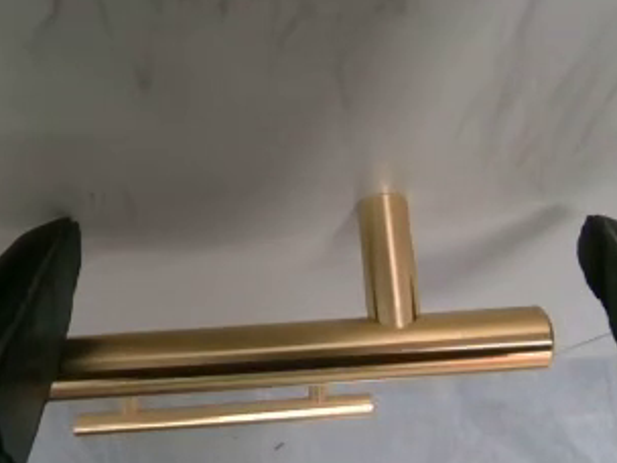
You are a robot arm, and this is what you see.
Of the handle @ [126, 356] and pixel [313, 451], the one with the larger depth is pixel [313, 451].
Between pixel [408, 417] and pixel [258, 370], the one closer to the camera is pixel [258, 370].
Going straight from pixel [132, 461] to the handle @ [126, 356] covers 15.8 inches.
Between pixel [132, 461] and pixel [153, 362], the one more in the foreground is pixel [153, 362].
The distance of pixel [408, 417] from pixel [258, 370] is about 15.9 inches.
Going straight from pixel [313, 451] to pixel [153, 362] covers 15.5 inches.
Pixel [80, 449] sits 19.3 inches from the camera.
